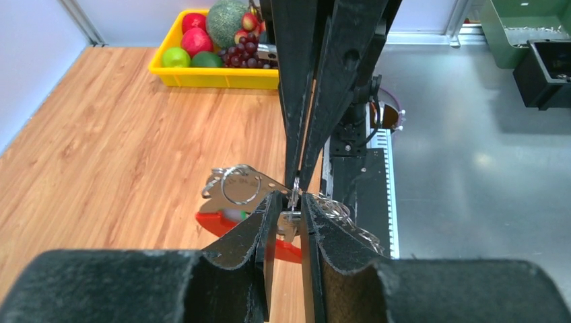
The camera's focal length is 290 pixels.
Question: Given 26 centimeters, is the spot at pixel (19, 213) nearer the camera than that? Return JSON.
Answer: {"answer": false}

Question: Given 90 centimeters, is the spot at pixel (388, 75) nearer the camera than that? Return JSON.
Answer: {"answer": true}

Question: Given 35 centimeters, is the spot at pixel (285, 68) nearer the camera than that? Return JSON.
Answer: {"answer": true}

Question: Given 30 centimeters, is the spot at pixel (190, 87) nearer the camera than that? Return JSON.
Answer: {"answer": false}

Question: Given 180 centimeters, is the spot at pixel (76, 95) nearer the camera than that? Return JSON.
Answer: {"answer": true}

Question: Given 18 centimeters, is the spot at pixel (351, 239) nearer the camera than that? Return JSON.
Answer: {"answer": true}

